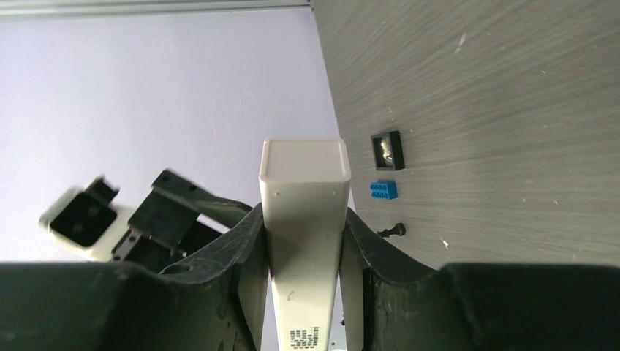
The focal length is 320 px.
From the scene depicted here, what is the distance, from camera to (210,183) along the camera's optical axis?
785 millimetres

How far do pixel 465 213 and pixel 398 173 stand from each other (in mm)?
163

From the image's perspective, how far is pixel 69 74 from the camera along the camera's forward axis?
0.71 metres

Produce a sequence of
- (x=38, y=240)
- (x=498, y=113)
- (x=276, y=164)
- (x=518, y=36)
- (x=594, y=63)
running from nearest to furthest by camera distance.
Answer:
1. (x=276, y=164)
2. (x=594, y=63)
3. (x=518, y=36)
4. (x=498, y=113)
5. (x=38, y=240)

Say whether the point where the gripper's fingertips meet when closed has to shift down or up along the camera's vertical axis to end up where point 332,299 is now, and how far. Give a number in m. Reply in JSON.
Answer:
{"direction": "down", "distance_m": 0.038}

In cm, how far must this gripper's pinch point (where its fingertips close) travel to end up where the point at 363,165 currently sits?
57.0

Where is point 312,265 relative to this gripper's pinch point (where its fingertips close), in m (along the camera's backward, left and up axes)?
(0.026, -0.003, -0.018)

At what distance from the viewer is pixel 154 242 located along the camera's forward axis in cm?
28.5

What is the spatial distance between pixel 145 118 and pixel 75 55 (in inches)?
8.09

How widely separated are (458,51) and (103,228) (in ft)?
1.45

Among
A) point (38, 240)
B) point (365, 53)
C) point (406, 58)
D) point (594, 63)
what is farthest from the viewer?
point (38, 240)

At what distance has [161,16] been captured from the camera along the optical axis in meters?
0.78

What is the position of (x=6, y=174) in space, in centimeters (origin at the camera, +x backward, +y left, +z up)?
(-66.5, 64.7, 0.5)

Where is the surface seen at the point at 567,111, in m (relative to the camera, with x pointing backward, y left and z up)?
(-0.292, -0.239, 0.061)

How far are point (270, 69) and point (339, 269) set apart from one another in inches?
31.38

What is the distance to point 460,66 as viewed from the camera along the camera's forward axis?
39.7 centimetres

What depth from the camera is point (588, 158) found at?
0.931 ft

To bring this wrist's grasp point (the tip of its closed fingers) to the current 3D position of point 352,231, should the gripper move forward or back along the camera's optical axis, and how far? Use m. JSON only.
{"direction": "back", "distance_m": 0.041}

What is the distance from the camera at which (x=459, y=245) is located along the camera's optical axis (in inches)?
18.38

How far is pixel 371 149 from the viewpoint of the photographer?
25.82 inches

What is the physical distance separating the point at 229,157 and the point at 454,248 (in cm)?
55.8

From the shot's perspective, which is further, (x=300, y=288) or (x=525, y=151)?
(x=525, y=151)

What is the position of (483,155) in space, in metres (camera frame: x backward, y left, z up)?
(-0.393, -0.215, 0.027)

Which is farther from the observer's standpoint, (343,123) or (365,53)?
(343,123)

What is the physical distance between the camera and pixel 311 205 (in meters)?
0.10

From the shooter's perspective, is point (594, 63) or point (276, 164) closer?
point (276, 164)

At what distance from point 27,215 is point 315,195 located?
837 millimetres
